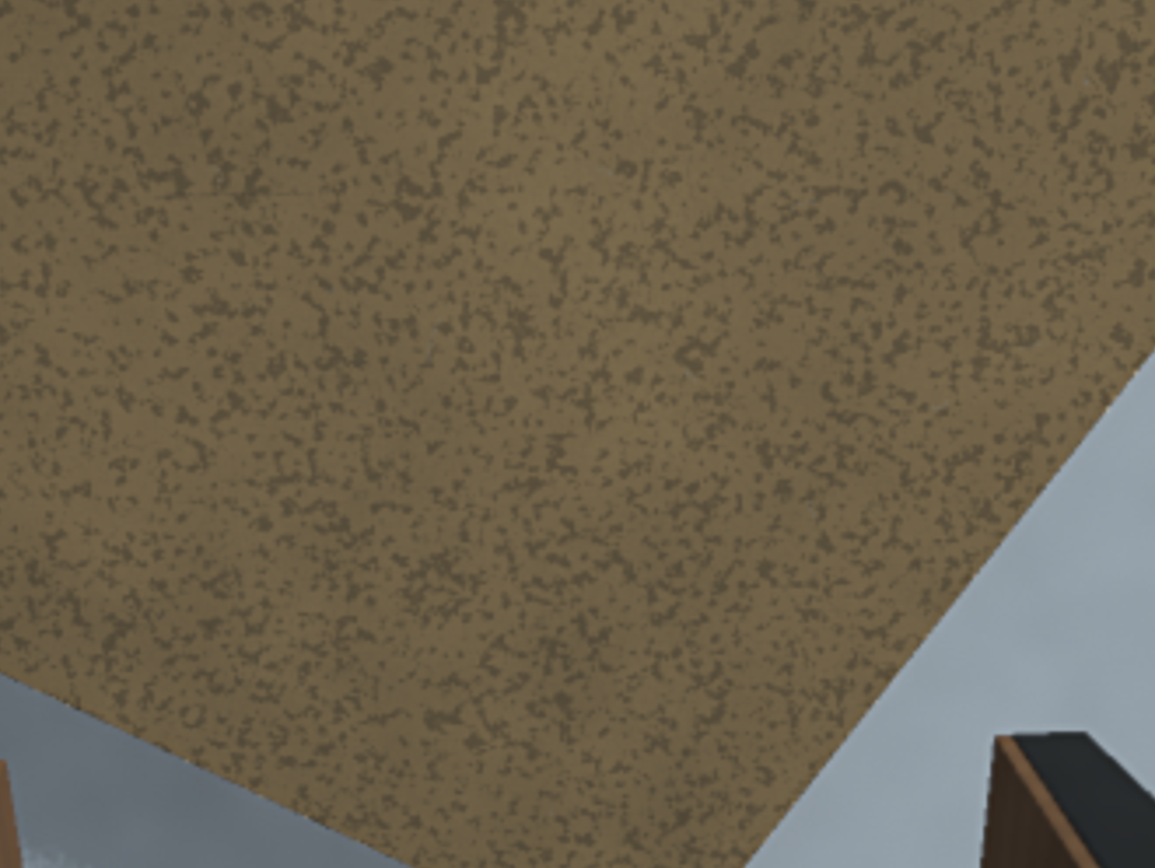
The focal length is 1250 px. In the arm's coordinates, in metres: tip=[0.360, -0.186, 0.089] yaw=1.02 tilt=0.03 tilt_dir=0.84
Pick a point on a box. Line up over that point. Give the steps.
Box: pixel (453, 253)
Going straight down, the gripper lands at: (465, 349)
Gap right in the picture ≈ -0.002 m
Gap up in the picture ≈ 0.014 m
Picture right, in the arm's axes = (cos(yaw), sin(yaw)) = (cos(1.02), sin(1.02)) = (0.523, 0.852)
Picture up, in the arm's axes = (-sin(yaw), cos(yaw)) = (-0.852, 0.523)
Move = gap right × picture right + gap up × picture up = -0.002 × (0.523, 0.852) + 0.014 × (-0.852, 0.523) = (-0.013, 0.006) m
Goal = tip + move = (0.360, -0.186) + (-0.013, 0.006) = (0.347, -0.180) m
Length of the move = √((-0.013)² + 0.006²) = 0.014 m
Lined up already (within 0.02 m)? 0.014 < 0.02, so yes
